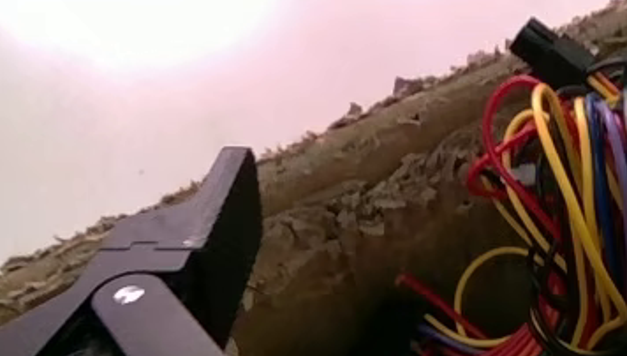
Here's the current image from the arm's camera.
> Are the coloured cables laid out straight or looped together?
They are looped together in a loose, tangled bundle.
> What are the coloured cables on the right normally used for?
They are normally used to carry electrical power or signals.
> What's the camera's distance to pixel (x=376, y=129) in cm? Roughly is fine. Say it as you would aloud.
nineteen centimetres
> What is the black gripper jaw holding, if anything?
It doesn't appear to be holding anything.
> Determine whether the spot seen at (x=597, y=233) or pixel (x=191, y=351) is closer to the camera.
pixel (x=191, y=351)
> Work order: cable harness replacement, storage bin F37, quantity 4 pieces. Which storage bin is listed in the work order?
The storage bin listed is F37.
